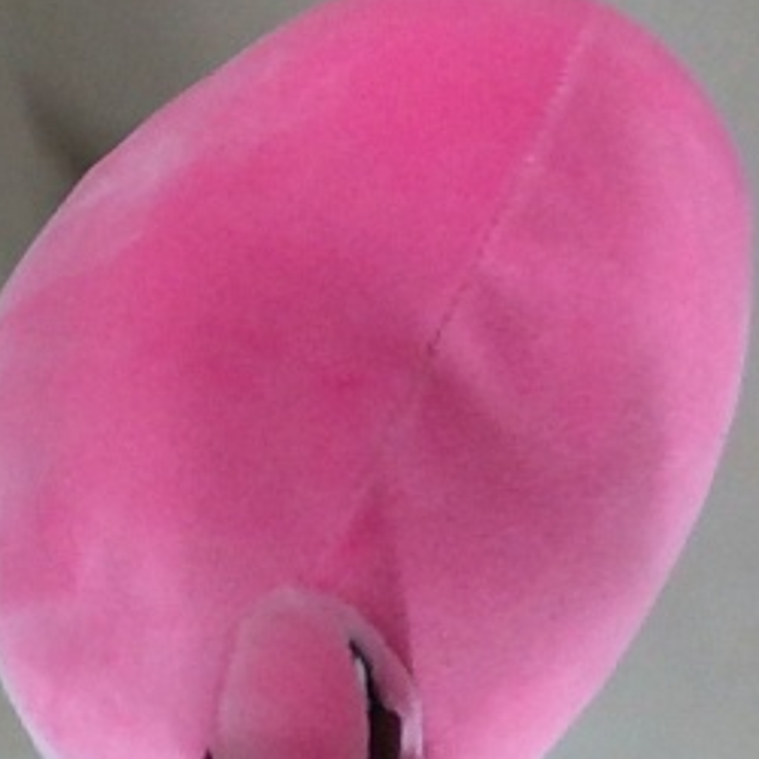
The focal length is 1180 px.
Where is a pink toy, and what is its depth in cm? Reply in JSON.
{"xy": [368, 356], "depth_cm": 16.3}
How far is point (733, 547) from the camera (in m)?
0.709
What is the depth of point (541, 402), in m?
0.170
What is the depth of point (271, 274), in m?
0.172
